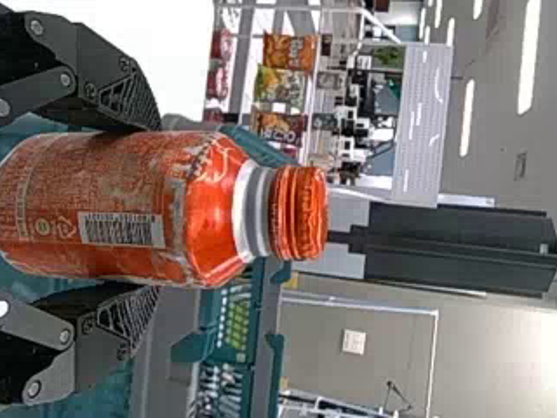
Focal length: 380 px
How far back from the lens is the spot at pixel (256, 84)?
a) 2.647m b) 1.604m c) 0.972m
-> b
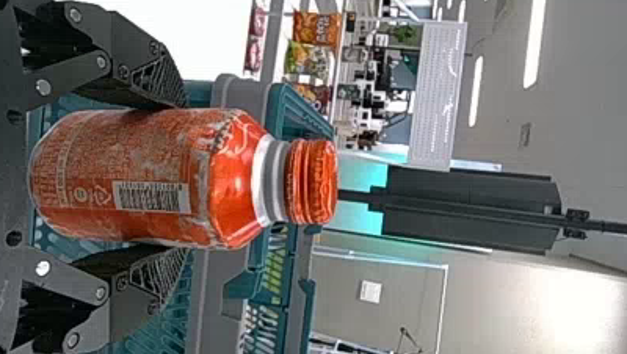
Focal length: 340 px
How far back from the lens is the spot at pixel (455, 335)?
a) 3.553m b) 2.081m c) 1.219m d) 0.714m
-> b
